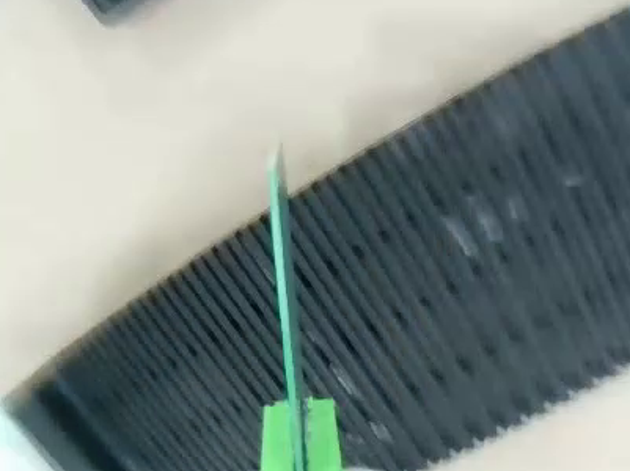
- camera range to the spot at pixel x=109, y=201: 31.5 cm
- camera range to the spot at pixel x=483, y=57: 26.8 cm
- camera range to the spot at pixel x=534, y=437: 31.9 cm
- camera range to the spot at pixel x=615, y=336: 27.8 cm
